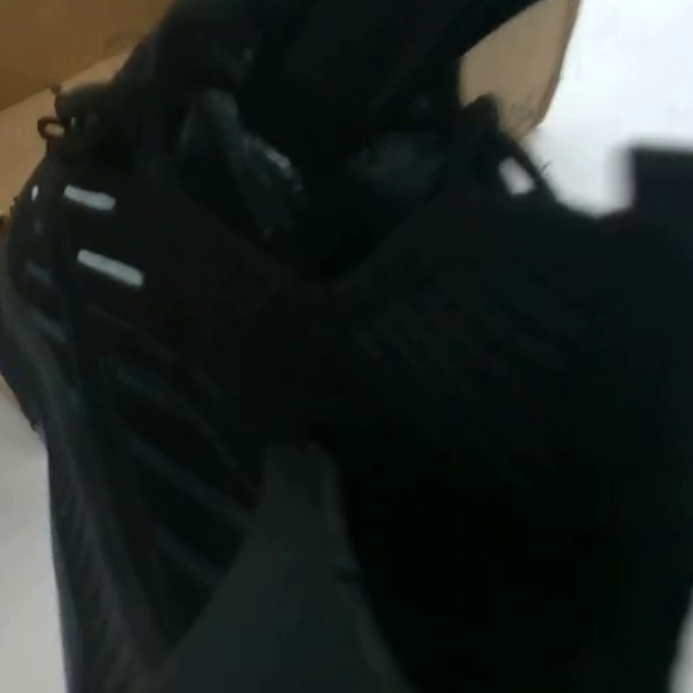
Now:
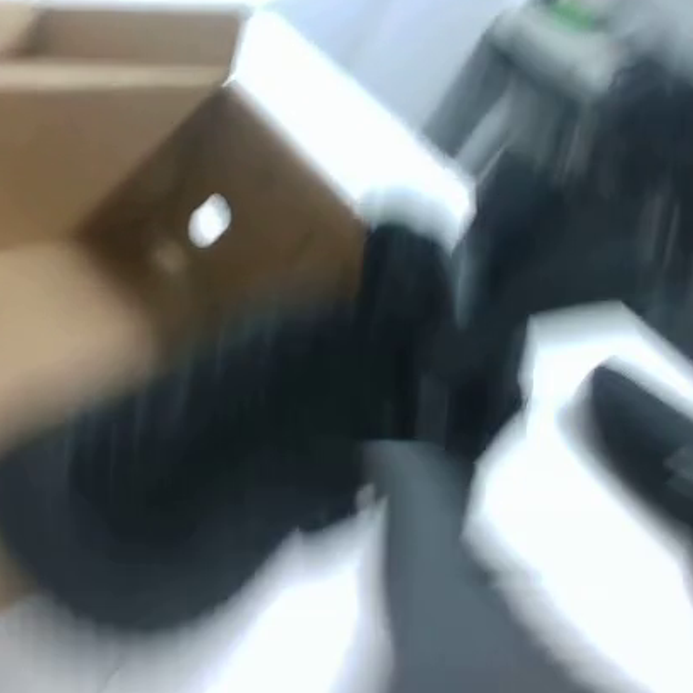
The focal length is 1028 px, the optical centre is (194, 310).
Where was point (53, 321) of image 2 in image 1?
hidden
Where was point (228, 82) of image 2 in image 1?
out of view
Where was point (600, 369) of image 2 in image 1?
out of view
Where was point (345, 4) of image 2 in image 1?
out of view
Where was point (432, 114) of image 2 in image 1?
out of view
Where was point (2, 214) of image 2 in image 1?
[98, 14]
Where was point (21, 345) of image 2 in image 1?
hidden
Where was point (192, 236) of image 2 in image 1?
out of view
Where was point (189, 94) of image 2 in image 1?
out of view
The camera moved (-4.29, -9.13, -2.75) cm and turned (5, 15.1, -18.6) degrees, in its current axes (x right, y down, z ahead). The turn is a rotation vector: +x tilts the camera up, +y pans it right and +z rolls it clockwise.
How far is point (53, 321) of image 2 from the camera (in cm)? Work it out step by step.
Same point in image 1: hidden, so can't triangulate
Depth: about 57.9 cm
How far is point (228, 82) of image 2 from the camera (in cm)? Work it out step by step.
Same point in image 1: out of view, so can't triangulate
Depth: about 59.8 cm
